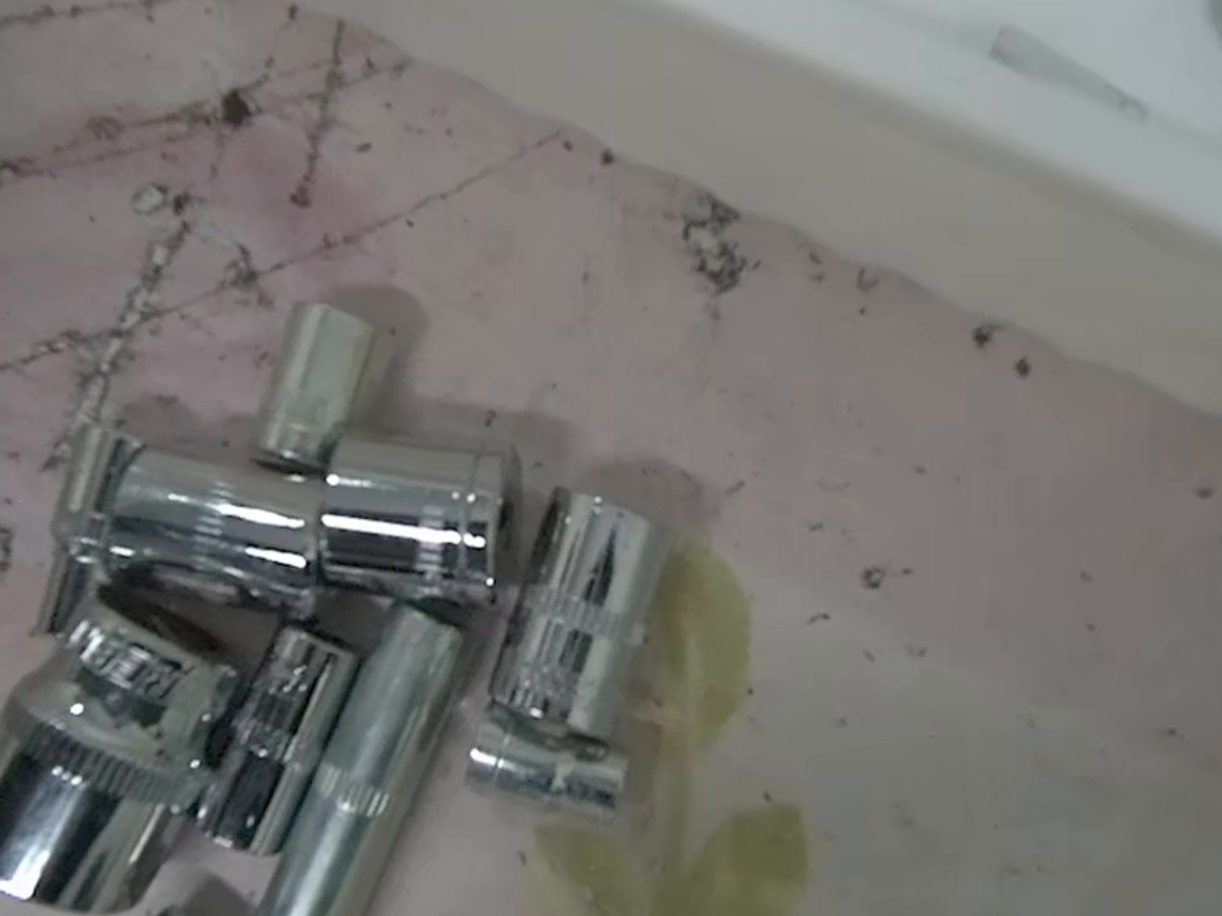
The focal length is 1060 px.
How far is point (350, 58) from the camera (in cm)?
15.5
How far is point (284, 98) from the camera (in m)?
0.154
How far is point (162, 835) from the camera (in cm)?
12.8
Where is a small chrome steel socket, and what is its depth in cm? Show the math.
Position in the image: (85, 778)
Edge pixels: (0, 706), (186, 811)
Size in pixels = sqrt((186 - 0)^2 + (811 - 706)^2) = 214 px
Real size ≈ 2.4 cm
Distance = focal length * real size / size in pixels = 1060 * 2.4 / 214 = 11.9 cm
